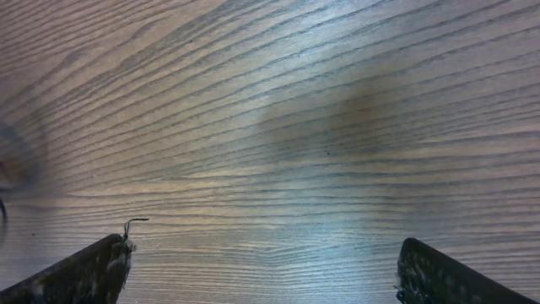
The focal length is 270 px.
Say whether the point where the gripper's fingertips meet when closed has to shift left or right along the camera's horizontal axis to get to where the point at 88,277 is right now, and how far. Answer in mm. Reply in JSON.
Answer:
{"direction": "left", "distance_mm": 47}

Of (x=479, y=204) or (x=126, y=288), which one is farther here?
(x=126, y=288)

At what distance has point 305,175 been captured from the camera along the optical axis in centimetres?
20.3

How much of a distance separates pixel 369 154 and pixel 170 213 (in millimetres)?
176

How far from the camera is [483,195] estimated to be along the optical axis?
0.175 meters

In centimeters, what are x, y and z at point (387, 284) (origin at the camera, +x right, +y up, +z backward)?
(9.3, -10.4, -21.1)

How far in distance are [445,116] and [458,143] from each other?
0.74 inches

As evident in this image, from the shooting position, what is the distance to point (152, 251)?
266 millimetres

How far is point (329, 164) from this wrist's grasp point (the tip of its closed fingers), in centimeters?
11.3

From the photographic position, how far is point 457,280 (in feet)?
0.225

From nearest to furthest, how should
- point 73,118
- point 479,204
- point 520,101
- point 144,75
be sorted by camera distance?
point 520,101
point 479,204
point 144,75
point 73,118

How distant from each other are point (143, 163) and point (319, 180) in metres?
0.150

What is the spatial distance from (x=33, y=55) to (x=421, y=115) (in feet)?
1.022

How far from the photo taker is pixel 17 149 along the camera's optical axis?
0.273 meters

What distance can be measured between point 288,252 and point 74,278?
179mm

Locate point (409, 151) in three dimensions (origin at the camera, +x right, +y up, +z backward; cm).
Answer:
(9.3, -0.1, -17.9)

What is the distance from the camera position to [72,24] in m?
0.216

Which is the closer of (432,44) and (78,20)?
(432,44)

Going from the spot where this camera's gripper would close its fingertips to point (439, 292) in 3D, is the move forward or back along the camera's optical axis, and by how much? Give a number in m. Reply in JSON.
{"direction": "back", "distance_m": 0.018}

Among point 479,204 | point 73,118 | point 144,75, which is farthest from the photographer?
point 73,118

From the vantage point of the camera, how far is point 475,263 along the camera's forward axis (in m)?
0.189

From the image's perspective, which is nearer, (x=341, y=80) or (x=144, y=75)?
(x=341, y=80)

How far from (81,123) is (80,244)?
5.41 inches

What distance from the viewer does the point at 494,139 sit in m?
0.165

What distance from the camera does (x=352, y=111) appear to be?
181 mm

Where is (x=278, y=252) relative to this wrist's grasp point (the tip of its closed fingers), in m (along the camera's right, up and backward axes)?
(0.010, -0.051, -0.134)

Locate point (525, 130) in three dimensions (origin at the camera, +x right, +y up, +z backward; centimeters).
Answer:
(15.1, 1.2, -15.9)
